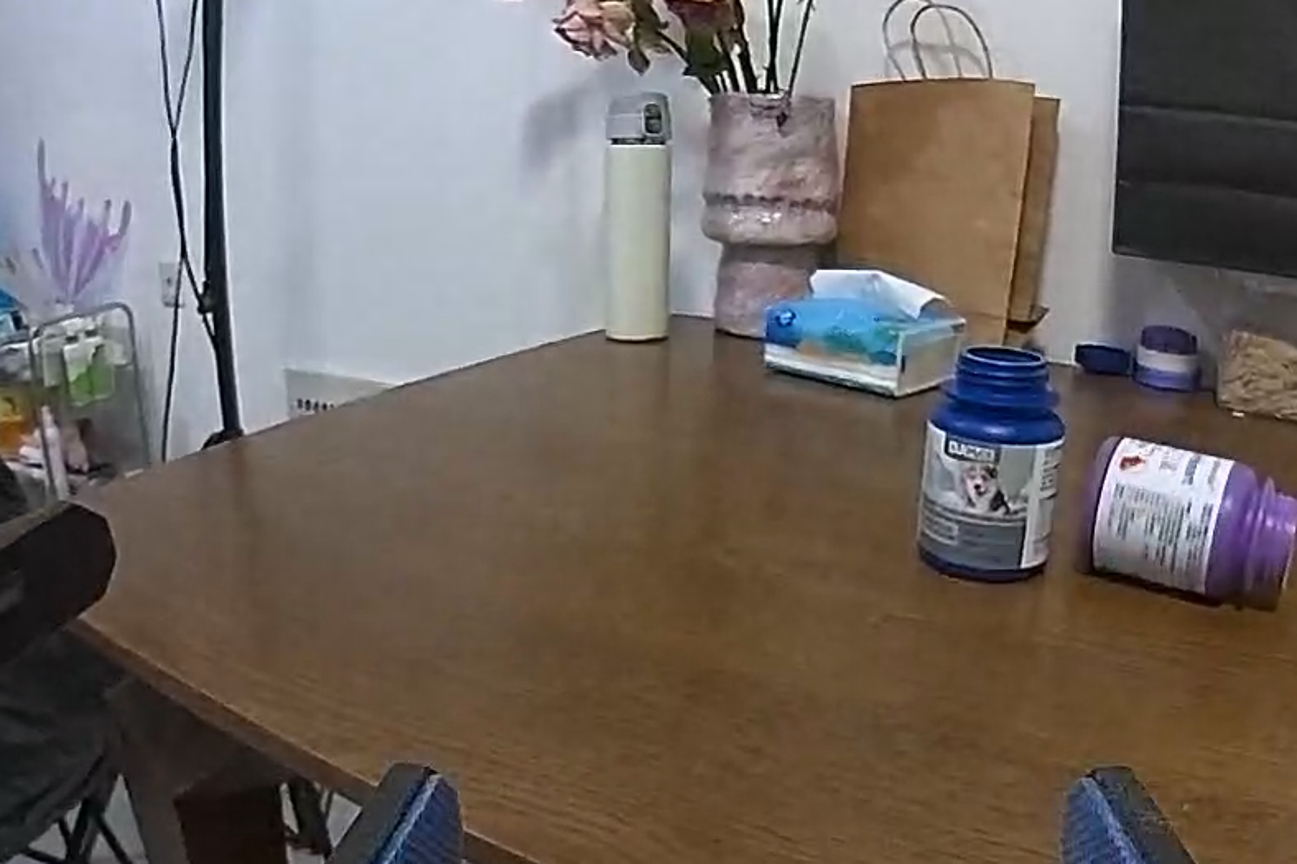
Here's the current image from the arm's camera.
End to end, the blue bottle spans about 10.5 centimetres.
Side to side, the width of the blue bottle is about 6.2 centimetres.
Looking through the camera, the purple jar @ (1184, 520) is about 43.2 centimetres away.
